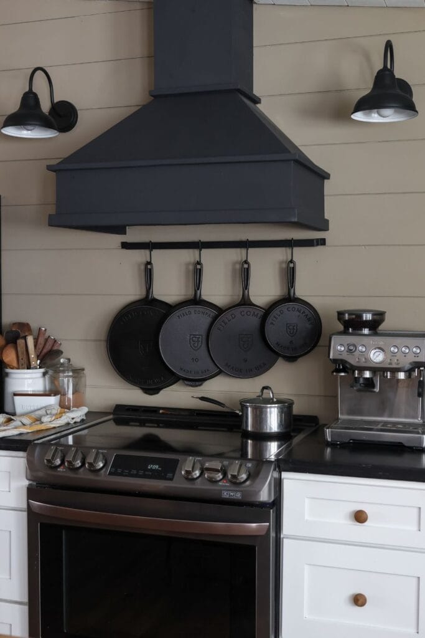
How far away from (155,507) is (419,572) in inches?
30.7

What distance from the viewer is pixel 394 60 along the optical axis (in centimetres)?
275

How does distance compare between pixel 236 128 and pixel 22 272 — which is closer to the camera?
pixel 236 128

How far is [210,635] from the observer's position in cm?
231

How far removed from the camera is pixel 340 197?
2.83 meters

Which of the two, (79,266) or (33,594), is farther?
(79,266)

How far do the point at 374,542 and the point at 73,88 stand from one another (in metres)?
2.09

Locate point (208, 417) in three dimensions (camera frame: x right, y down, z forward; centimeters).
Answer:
(-1, 38, 297)

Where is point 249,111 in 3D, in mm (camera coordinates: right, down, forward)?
(123, -693, 2596)

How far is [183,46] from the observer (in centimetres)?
278

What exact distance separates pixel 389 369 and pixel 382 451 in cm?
26

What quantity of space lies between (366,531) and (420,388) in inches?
20.7

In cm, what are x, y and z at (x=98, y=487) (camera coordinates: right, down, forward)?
(-35, 52, 239)

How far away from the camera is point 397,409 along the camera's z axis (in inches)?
100.0

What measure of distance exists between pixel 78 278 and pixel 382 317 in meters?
1.28

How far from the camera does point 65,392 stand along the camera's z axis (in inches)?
119

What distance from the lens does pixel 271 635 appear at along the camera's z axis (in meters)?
2.27

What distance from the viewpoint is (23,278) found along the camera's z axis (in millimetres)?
3252

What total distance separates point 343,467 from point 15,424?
118 cm

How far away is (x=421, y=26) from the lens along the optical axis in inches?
107
